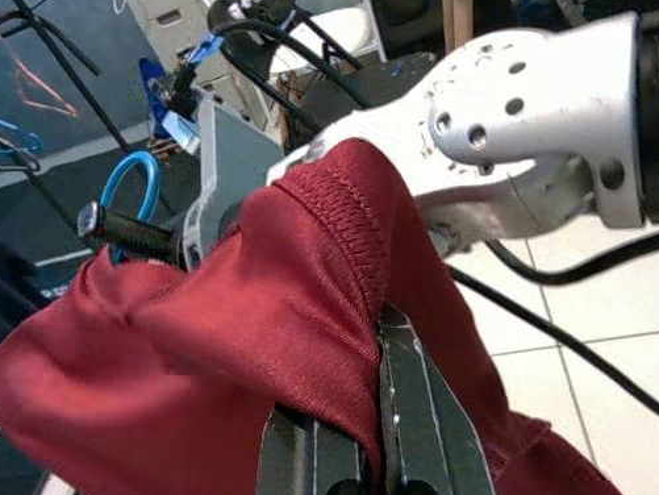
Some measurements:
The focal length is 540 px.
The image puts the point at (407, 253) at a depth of 0.106 metres.
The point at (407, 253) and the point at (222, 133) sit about 0.141 metres from each other.
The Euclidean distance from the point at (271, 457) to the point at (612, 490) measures 0.149 metres.
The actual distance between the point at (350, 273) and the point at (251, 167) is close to 0.158 metres.
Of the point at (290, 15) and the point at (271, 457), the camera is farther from the point at (290, 15).
